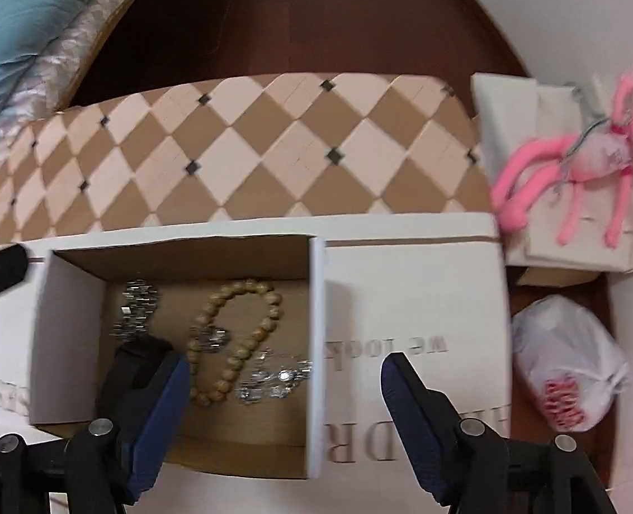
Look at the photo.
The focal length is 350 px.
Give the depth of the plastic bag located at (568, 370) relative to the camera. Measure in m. around 0.467 m
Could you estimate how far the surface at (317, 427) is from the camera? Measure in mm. around 141 mm
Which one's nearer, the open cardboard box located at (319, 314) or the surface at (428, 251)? the open cardboard box located at (319, 314)
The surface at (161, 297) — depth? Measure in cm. around 23.4 cm
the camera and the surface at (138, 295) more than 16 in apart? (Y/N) N
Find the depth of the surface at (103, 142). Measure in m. around 0.293 m
